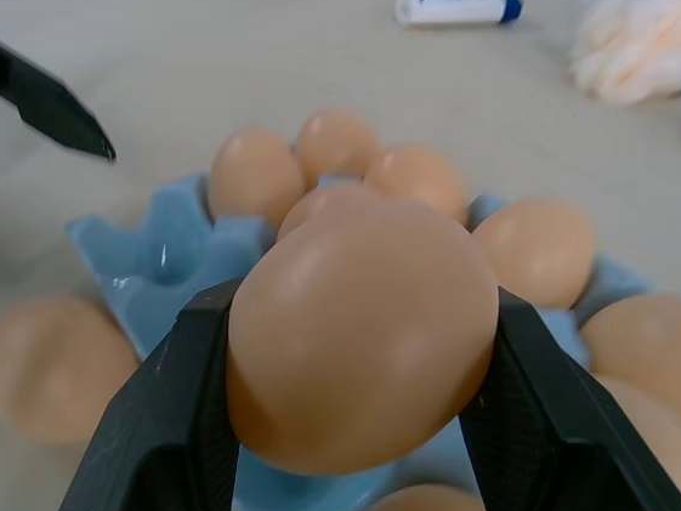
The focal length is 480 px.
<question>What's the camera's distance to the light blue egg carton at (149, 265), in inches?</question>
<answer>~8.1in.</answer>
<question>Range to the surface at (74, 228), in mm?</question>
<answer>~194mm.</answer>
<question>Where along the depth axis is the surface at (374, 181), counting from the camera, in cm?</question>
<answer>~21.5cm.</answer>
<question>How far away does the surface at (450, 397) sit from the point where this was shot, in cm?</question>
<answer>~7.1cm.</answer>
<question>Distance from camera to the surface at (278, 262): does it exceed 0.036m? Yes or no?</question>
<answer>Yes.</answer>
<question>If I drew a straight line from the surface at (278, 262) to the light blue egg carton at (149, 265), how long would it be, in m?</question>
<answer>~0.150m.</answer>
